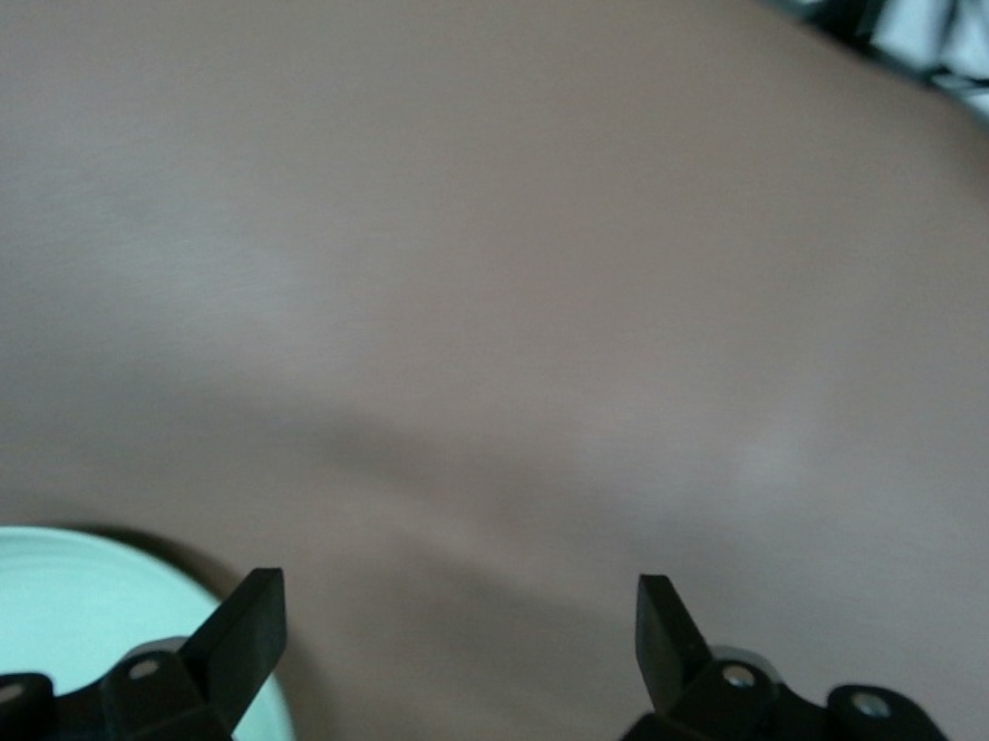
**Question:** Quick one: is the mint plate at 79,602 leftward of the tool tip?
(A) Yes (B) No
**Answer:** (A) Yes

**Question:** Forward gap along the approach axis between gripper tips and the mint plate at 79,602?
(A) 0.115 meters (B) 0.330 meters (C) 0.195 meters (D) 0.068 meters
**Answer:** (D) 0.068 meters

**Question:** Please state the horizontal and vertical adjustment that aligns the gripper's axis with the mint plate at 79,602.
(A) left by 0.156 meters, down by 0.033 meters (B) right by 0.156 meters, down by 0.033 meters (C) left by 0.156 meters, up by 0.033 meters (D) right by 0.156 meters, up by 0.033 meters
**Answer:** (A) left by 0.156 meters, down by 0.033 meters

